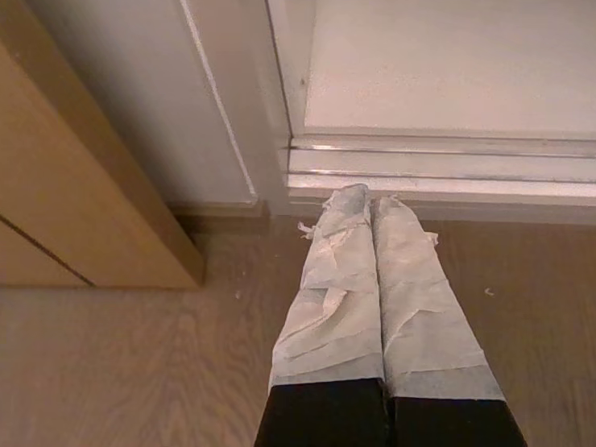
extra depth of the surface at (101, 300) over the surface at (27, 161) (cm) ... 32.1
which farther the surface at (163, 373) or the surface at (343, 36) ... surface at (343, 36)
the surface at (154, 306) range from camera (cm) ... 76.9
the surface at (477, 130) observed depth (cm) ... 76.1
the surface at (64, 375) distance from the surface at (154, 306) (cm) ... 15.1
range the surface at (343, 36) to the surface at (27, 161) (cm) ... 56.2
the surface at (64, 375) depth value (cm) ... 73.7
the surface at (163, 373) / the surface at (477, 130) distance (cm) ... 56.3
